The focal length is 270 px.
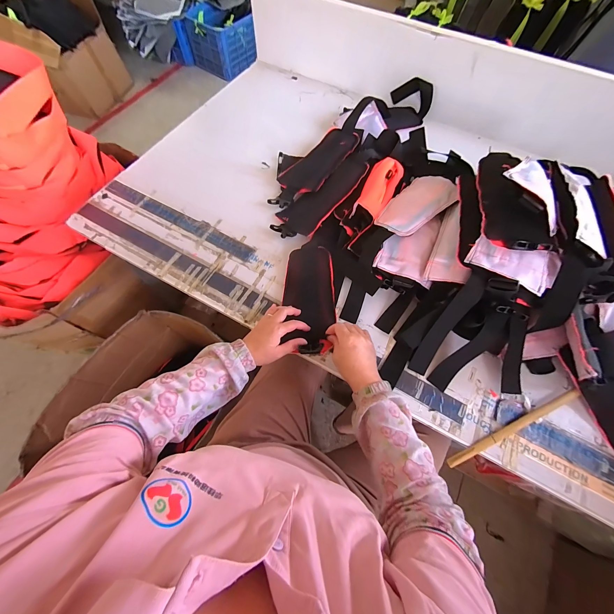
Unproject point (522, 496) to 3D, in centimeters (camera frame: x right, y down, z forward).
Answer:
(80.2, 70.5, 99.4)

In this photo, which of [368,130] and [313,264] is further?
[368,130]

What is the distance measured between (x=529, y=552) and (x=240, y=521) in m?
1.385

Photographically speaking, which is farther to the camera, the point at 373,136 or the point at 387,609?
the point at 373,136

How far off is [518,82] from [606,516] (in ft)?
3.351

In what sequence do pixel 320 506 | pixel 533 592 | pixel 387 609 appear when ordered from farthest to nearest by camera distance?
pixel 533 592 → pixel 320 506 → pixel 387 609

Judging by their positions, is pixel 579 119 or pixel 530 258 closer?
pixel 530 258

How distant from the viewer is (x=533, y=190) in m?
0.455

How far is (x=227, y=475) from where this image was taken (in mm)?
293

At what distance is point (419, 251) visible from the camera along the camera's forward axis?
0.556 m

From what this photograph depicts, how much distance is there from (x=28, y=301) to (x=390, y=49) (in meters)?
1.370

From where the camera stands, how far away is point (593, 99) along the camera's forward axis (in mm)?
710

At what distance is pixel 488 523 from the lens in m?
1.090

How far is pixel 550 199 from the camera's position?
0.476 metres

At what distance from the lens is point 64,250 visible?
832mm

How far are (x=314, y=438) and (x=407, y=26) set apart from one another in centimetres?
149.7

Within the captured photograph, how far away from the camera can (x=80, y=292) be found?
809 millimetres

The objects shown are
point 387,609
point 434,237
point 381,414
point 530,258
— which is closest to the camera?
point 387,609

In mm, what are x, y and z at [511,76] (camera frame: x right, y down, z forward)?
(565, -636, 736)

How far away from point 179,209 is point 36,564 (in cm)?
69.4

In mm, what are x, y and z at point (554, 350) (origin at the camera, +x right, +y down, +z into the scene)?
(486, 85, 524)

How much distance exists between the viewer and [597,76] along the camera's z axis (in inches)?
26.80

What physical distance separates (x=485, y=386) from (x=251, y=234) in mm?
611
